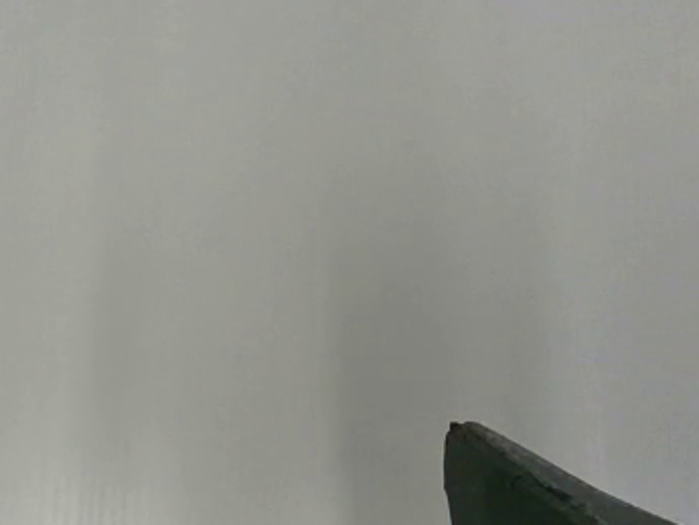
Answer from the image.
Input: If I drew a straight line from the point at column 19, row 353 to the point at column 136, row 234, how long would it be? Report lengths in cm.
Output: 6.7 cm
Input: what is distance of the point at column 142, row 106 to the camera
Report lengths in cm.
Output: 34.2 cm
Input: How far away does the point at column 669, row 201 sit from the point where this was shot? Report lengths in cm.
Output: 28.6 cm
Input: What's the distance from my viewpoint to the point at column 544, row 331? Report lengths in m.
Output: 0.285 m
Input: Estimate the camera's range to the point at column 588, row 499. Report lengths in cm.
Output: 11.1 cm
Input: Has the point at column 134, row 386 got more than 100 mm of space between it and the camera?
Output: Yep
